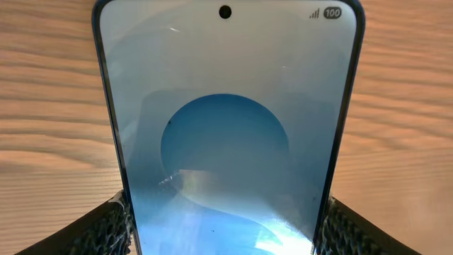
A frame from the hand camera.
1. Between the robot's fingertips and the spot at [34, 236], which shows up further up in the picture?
the robot's fingertips
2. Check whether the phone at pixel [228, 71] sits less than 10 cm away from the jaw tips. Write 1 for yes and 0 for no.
1
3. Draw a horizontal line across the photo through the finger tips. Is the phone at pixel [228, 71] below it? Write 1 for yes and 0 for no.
0
